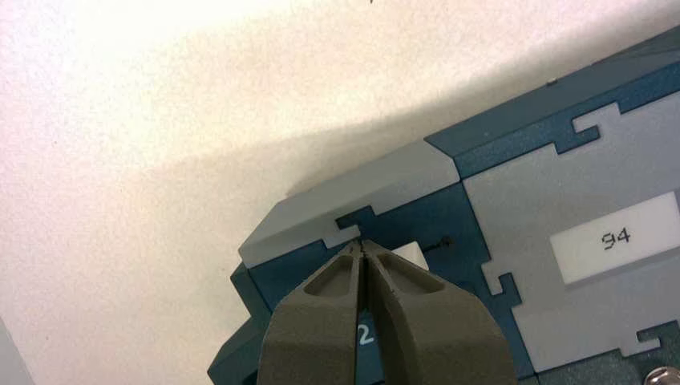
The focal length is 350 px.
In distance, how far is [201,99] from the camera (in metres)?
0.22

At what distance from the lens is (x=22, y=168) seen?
0.24 m

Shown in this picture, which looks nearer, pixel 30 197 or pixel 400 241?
pixel 400 241

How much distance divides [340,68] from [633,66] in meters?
0.14

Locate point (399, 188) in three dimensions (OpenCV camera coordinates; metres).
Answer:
(0.024, -0.003, 0.141)

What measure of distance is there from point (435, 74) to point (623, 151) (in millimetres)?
109

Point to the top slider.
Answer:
[410, 257]

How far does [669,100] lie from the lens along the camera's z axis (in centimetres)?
12.6

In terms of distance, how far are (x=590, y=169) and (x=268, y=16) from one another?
7.37 inches

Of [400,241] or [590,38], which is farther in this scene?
[590,38]

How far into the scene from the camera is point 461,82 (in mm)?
210

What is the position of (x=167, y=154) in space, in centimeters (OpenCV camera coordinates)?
(-11.6, -2.8, 23.5)

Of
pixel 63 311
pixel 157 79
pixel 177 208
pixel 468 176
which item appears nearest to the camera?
pixel 468 176

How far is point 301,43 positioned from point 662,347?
237 millimetres

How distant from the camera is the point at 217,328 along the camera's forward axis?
0.880 feet

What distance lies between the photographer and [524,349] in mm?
155

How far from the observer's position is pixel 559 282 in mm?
147

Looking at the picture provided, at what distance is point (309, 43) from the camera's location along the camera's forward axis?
0.21 m
